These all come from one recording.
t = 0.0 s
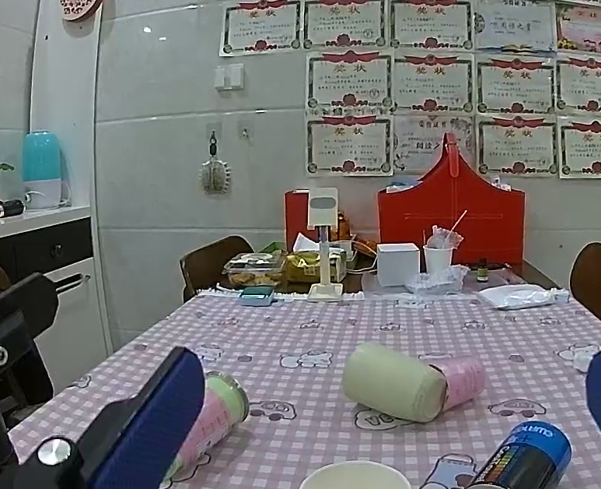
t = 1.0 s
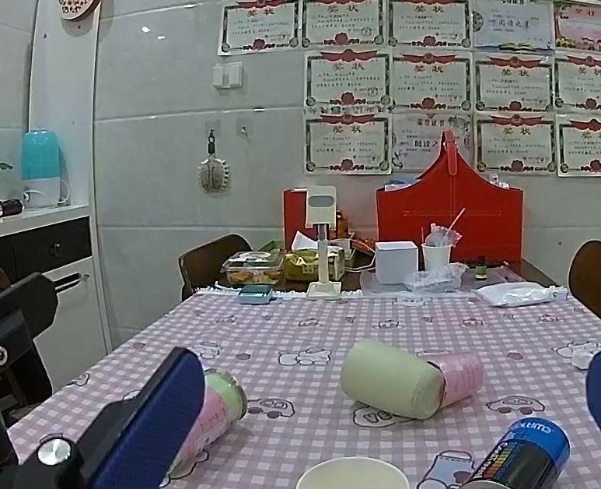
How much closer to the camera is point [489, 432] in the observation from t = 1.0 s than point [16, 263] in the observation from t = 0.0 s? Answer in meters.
0.85 m
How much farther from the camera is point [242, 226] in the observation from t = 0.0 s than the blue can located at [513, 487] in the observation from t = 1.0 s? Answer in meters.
1.33 m
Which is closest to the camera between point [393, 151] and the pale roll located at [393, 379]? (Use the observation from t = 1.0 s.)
the pale roll located at [393, 379]
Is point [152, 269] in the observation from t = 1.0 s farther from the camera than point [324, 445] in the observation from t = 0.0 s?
yes
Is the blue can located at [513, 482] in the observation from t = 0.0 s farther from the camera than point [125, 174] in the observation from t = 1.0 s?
no
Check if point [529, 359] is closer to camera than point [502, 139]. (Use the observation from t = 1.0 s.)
yes
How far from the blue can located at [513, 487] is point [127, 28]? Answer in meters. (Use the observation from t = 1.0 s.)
about 1.83 m
